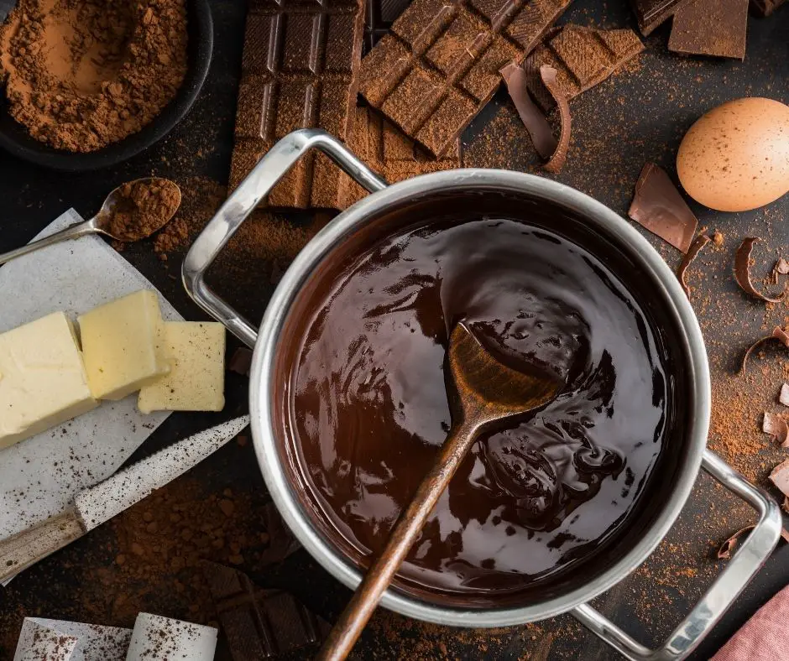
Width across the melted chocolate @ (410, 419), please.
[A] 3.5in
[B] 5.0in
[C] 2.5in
B
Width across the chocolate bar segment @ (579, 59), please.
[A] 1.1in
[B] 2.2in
A
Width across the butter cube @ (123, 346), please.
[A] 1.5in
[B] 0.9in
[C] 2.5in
A
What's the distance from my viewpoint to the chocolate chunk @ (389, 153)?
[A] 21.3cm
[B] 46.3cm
B
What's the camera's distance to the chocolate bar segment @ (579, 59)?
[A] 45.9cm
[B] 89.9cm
A
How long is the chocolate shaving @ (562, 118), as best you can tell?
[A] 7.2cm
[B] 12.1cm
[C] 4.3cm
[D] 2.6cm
C
